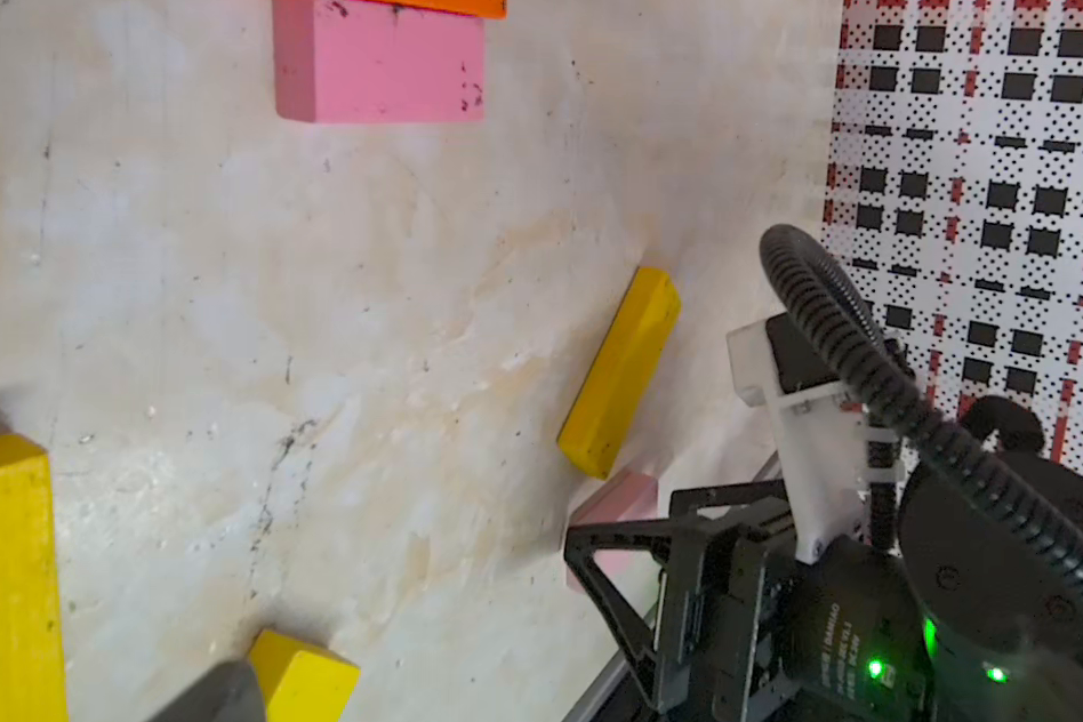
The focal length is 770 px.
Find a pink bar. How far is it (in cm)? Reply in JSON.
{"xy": [368, 63], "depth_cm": 19.9}
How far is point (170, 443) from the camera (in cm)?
18.4
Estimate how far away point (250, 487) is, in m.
0.205
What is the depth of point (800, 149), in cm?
56.0
